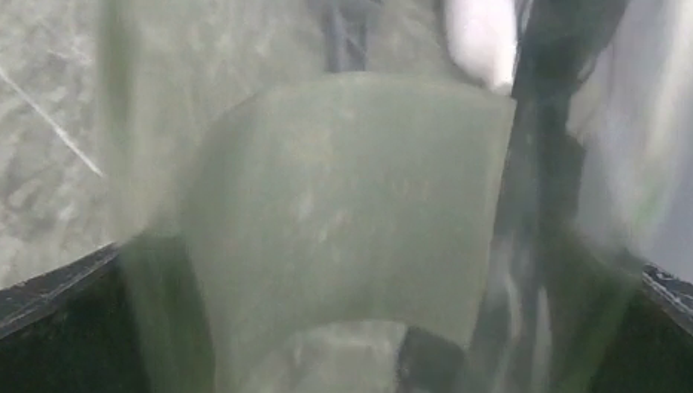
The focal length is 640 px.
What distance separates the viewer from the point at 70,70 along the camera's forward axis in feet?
1.100

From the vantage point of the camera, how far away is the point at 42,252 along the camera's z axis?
29.5 cm

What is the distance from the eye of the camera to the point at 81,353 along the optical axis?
105 mm

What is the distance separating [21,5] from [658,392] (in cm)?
35.2

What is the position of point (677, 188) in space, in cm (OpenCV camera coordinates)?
(24.7, -0.6, 45.8)

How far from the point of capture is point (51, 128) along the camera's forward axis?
31.9 cm

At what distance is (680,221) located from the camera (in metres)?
0.443

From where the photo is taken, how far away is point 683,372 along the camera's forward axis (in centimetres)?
8.7

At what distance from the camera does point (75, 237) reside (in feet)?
0.992

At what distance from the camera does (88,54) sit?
343mm

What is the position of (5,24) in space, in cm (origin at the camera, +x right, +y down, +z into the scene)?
(-17.2, -8.7, 33.4)

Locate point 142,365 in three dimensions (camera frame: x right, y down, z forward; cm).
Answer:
(-3.9, 3.2, 12.9)

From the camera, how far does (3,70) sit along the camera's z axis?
1.063 feet
